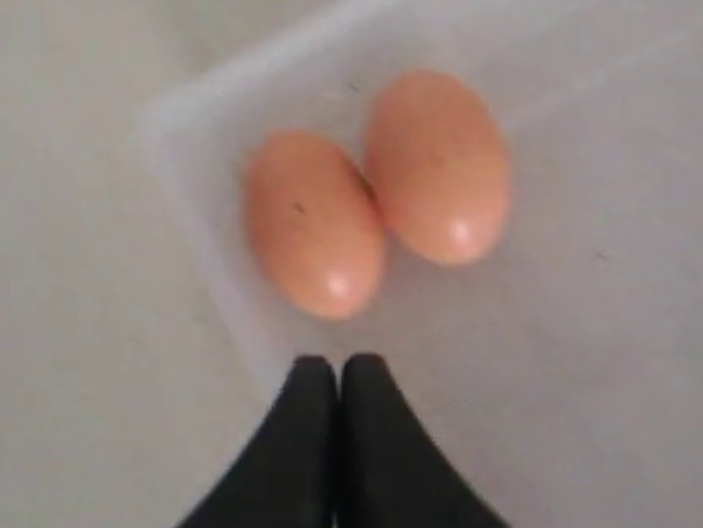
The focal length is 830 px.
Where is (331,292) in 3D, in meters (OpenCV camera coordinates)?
(-0.006, 0.008, 0.247)

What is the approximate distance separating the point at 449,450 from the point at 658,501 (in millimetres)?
66

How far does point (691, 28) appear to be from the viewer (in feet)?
0.887

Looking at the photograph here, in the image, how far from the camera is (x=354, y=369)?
11.4 centimetres

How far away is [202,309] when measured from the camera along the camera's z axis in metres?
0.286

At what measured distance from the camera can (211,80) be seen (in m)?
0.280

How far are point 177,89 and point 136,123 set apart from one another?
0.060ft

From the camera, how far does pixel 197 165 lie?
282mm

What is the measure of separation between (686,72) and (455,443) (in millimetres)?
143

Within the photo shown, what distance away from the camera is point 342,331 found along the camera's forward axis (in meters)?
0.282

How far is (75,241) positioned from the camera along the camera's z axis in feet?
0.957

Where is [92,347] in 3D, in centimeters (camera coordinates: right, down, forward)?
(-8.9, 2.8, 29.3)

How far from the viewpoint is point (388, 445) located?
9.3 cm

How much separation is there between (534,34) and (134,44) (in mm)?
135

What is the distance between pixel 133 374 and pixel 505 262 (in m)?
0.132

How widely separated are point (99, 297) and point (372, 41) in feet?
0.422

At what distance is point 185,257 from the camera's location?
28.6cm

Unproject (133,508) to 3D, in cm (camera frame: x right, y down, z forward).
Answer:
(-7.4, 8.2, 29.3)
